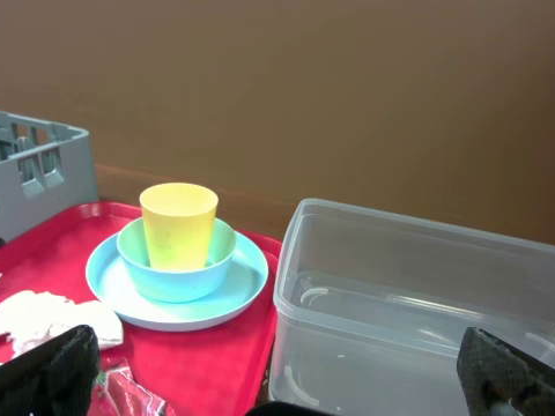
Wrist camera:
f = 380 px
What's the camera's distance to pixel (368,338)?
That's 22.8cm.

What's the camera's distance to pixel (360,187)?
That's 60.7cm.

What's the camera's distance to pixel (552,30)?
That's 47.3cm.

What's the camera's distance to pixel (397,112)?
That's 54.8cm.

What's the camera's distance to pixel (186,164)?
That's 64.7cm.

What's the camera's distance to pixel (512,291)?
That's 39.2cm.

